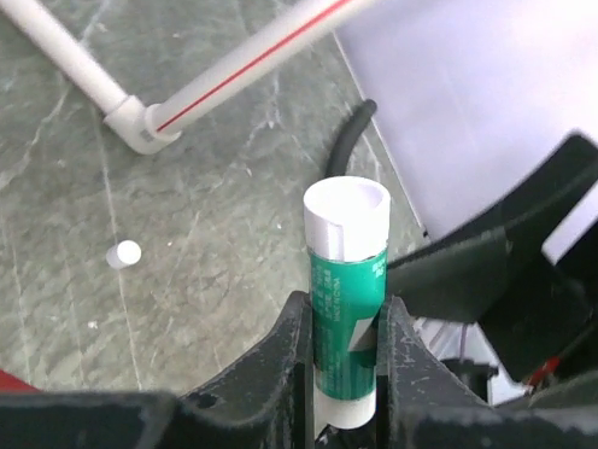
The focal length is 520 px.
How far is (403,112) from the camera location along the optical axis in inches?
31.12

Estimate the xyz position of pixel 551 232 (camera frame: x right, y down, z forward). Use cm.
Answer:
(10.8, 0.3, 21.0)

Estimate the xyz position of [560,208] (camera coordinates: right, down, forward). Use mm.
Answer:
(107, -7, 202)

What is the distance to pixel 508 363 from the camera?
220mm

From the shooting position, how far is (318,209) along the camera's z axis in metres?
0.113

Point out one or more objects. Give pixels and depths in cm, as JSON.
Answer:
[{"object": "green-and-white glue stick", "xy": [345, 301], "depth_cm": 12.2}]

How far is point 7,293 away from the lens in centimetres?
39.9

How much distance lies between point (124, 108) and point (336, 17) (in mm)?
226

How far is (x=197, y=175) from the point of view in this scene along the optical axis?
53.3 cm

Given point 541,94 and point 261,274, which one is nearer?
point 261,274

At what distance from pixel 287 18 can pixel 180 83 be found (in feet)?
0.792

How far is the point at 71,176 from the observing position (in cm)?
45.1

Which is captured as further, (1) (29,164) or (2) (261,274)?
(2) (261,274)

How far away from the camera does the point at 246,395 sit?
0.261 feet

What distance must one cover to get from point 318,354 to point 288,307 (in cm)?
3.0

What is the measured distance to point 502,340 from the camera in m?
0.226

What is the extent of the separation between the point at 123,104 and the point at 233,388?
1.387ft

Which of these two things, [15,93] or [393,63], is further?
[393,63]
